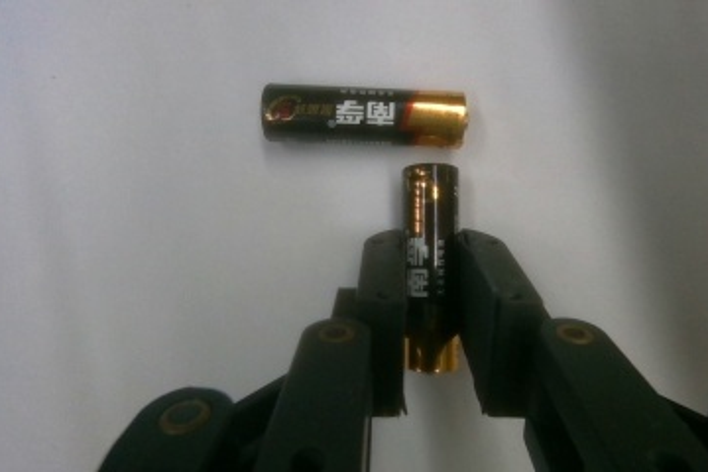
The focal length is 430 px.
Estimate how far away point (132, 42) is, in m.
0.114
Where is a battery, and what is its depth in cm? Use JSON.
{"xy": [349, 115], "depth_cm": 10.0}
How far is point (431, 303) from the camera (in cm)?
8.5
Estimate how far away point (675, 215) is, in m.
0.111
